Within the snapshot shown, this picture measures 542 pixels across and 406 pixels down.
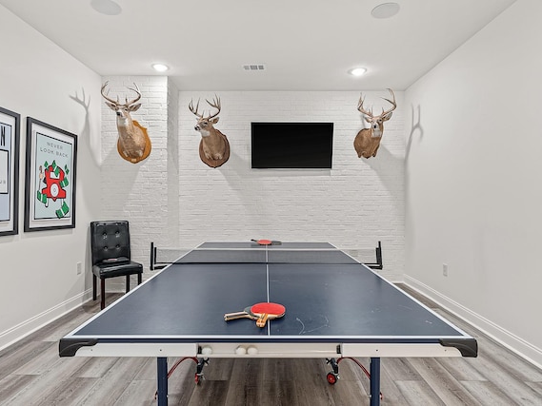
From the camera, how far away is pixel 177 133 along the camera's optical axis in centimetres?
495

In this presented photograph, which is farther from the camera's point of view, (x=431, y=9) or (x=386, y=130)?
(x=386, y=130)

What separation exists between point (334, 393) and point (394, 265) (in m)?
3.25

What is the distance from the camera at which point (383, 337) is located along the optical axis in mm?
1177

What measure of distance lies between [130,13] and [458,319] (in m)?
4.23

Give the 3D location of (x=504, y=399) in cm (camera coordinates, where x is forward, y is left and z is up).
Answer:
(206, -140, -118)

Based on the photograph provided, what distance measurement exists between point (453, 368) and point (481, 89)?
8.11 ft

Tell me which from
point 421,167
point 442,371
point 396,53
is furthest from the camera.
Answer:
point 421,167

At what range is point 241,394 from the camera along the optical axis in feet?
6.95

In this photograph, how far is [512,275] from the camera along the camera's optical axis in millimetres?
2807

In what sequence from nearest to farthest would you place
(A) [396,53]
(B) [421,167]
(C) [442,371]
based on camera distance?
(C) [442,371] → (A) [396,53] → (B) [421,167]

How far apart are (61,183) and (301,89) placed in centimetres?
332

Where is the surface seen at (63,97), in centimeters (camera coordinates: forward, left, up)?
(362, 222, 113)

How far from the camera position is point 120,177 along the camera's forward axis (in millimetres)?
4422

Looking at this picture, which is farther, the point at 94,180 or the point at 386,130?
the point at 386,130

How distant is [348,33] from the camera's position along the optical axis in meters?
3.32

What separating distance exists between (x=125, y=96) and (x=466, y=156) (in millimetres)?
4093

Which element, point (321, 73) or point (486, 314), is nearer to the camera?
point (486, 314)

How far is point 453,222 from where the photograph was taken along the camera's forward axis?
3.68 meters

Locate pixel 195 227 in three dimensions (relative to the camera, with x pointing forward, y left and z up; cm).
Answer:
(497, 110, -36)

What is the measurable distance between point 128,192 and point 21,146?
4.92ft

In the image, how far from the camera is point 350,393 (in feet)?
7.02

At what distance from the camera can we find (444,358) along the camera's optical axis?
265 centimetres
